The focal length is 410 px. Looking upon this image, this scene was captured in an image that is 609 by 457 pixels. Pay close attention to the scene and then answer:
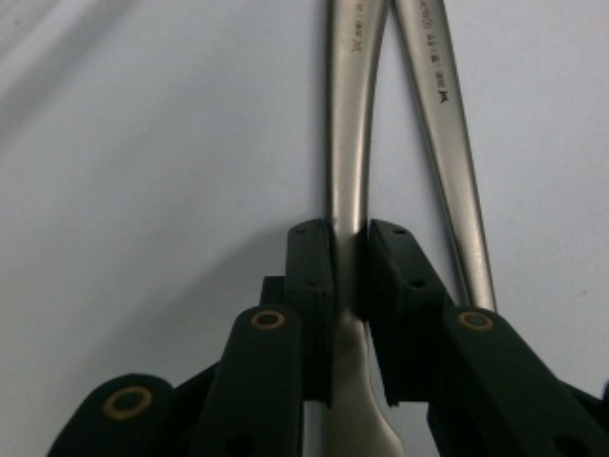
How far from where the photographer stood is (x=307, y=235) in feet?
0.297

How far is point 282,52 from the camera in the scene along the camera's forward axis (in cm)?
11.4

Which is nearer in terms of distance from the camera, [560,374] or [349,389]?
[349,389]

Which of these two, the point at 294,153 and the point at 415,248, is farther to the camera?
the point at 294,153

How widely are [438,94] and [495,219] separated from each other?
0.038 meters

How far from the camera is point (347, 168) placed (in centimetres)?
10.3

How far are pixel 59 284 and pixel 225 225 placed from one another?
47 mm

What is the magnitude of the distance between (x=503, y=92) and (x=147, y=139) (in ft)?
0.328

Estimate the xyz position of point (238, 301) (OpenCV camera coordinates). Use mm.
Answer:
(-18, 20, 112)

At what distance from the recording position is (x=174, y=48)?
0.113m

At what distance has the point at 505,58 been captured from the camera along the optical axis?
11.6cm

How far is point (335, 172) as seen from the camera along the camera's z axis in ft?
0.337

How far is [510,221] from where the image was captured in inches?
4.53

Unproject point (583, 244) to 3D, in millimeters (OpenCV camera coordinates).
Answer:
(79, 5, 115)

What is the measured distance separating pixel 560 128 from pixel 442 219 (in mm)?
43

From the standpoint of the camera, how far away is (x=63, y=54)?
11.2cm

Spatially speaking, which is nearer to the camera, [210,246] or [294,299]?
[294,299]

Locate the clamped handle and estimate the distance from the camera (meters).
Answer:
(351, 143), 0.108 meters
